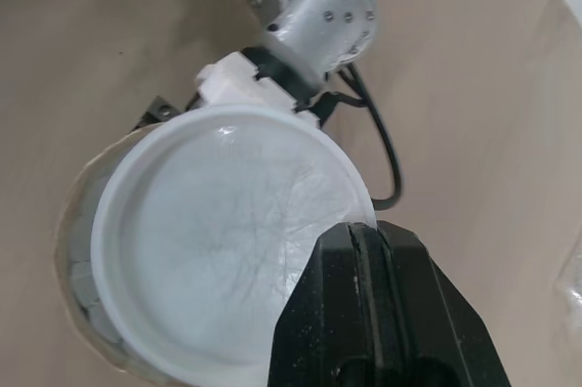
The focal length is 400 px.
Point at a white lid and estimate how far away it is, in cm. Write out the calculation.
Position in the image: (215, 210)
Edge pixels: (139, 354), (298, 119)
Size in the image = sqrt((298 - 139)^2 + (354 - 119)^2) = 284 px
Real size ≈ 6.8 cm
Distance = focal length * real size / size in the image = 400 * 6.8 / 284 = 9.6 cm
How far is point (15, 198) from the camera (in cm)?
19.5
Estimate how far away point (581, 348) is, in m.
0.454
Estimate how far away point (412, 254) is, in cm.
7.4
